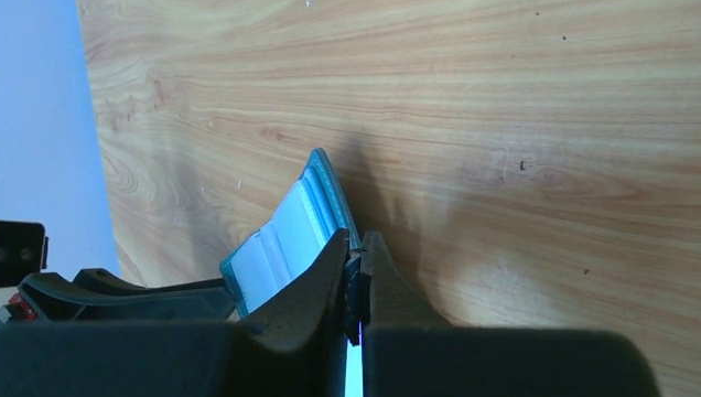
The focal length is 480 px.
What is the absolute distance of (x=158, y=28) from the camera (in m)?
0.35

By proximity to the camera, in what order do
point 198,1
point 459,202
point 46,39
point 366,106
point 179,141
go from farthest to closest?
point 46,39 → point 179,141 → point 198,1 → point 366,106 → point 459,202

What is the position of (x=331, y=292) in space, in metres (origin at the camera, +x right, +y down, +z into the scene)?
(-0.004, 0.018, 0.094)

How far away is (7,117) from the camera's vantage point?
0.58 metres

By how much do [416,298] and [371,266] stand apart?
0.068ft

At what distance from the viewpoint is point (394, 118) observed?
6.54 inches

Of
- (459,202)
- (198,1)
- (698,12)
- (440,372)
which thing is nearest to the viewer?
(440,372)

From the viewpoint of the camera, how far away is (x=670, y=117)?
0.315 feet

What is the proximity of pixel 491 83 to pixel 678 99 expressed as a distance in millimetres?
48

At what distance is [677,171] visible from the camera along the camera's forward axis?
9.7 cm

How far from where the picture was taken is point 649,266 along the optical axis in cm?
10.6

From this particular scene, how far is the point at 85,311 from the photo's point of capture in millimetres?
281

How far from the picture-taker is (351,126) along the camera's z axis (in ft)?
0.61

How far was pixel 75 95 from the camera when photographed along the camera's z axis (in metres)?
0.62

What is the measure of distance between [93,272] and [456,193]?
284mm

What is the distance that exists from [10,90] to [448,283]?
627 millimetres

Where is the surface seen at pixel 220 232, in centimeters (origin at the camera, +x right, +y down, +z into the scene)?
(-8.6, 2.2, 32.5)

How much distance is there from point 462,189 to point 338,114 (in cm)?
6.7

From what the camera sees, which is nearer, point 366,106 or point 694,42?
point 694,42

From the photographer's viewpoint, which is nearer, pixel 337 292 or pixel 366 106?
pixel 337 292

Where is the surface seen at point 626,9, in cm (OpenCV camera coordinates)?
(6.1, -4.2, 9.9)

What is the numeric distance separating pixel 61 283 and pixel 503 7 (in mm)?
291

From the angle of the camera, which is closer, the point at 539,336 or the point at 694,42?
the point at 539,336
